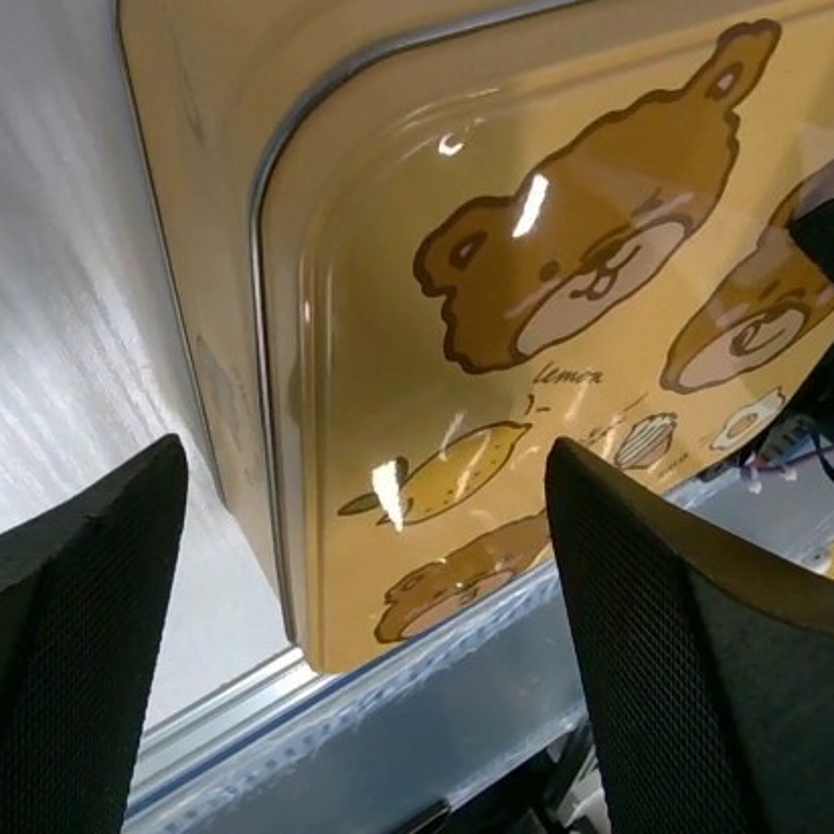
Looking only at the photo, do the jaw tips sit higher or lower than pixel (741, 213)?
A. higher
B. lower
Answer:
B
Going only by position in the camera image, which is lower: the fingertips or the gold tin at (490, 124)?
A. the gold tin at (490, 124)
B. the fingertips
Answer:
B
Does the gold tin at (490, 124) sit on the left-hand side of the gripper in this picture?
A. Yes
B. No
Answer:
B
